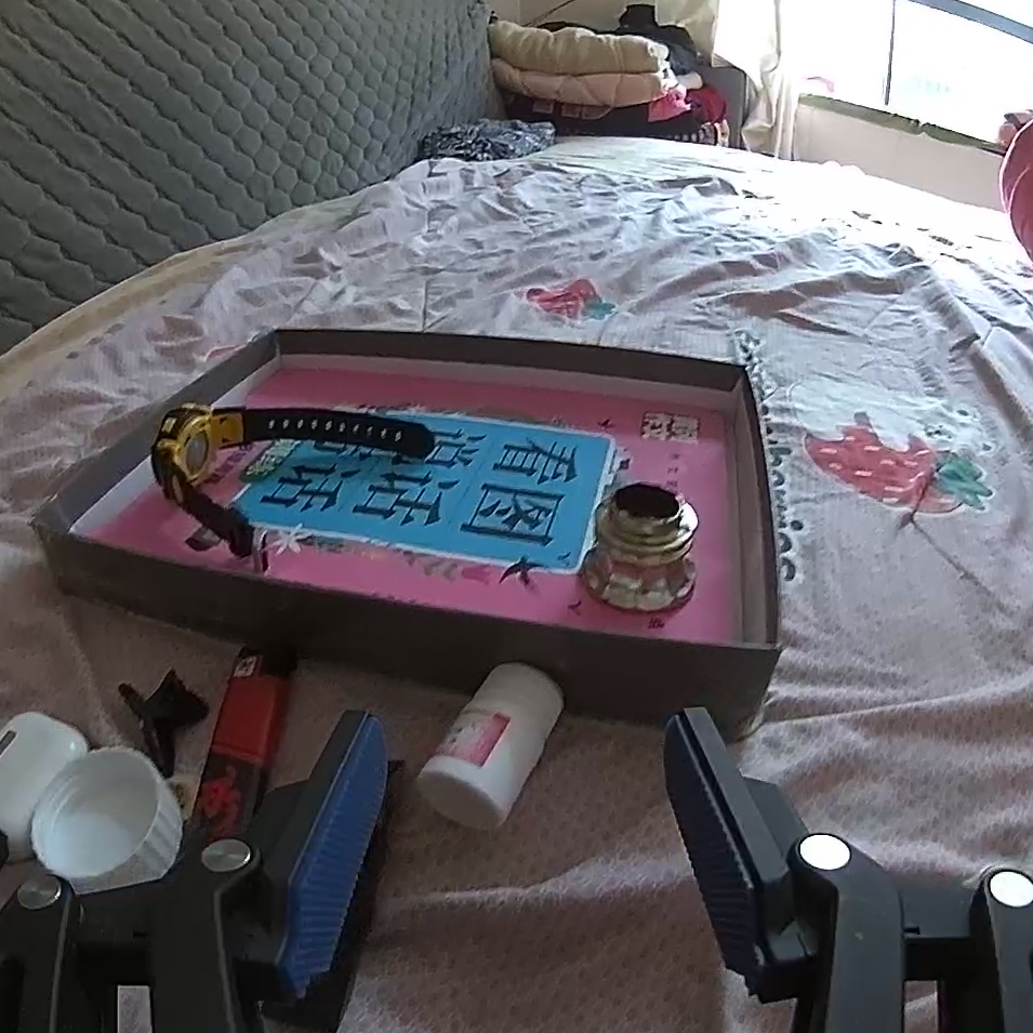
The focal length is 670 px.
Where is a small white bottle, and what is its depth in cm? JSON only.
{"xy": [473, 780], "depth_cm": 16.5}
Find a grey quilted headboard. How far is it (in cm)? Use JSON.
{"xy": [101, 126], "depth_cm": 52.7}
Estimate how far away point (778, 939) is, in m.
0.07
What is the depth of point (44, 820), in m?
0.15
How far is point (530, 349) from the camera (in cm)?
37.3
